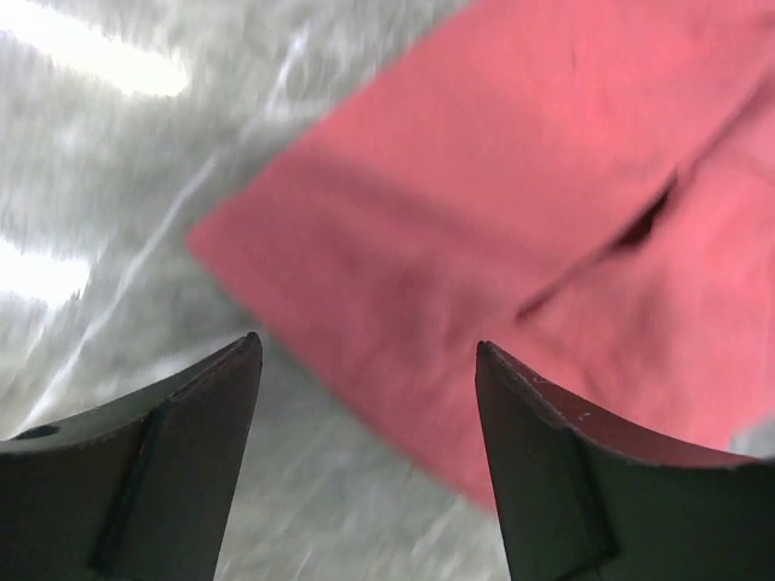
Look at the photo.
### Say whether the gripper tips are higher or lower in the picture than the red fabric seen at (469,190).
lower

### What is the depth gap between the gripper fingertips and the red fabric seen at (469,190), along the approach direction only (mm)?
63 millimeters

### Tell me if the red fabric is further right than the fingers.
yep

